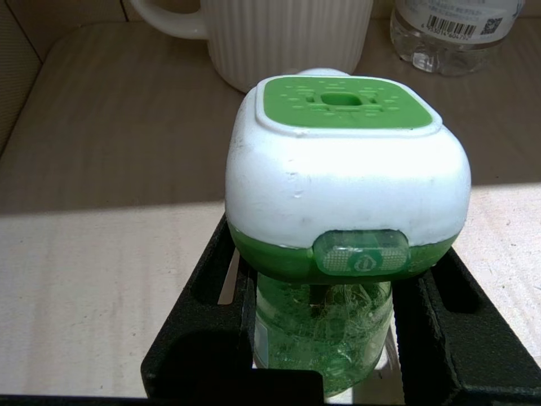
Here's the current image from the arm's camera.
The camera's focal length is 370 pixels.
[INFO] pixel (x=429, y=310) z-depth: 8.4 centimeters
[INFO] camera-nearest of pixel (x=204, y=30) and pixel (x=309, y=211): pixel (x=309, y=211)
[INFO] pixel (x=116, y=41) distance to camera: 23.5 centimeters
